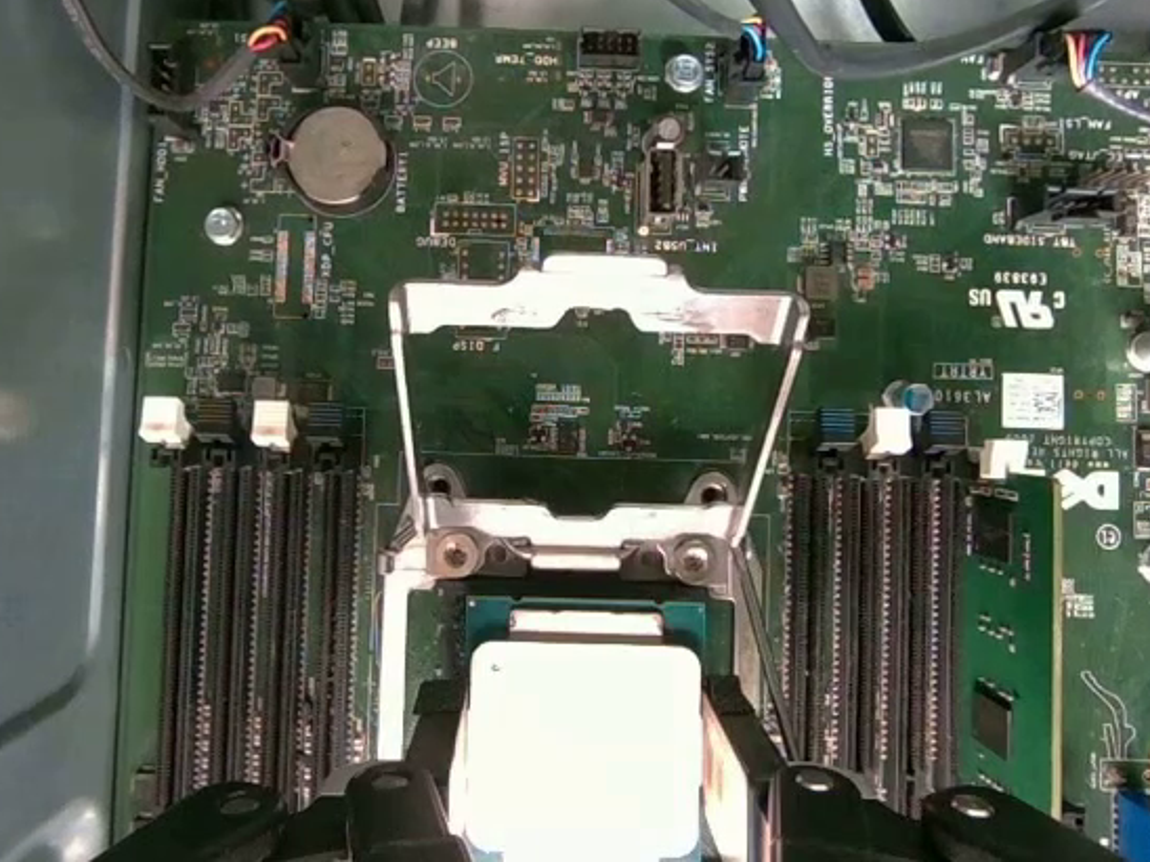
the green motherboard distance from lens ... 173 mm
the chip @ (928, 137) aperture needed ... 11 mm
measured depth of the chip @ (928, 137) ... 174 mm
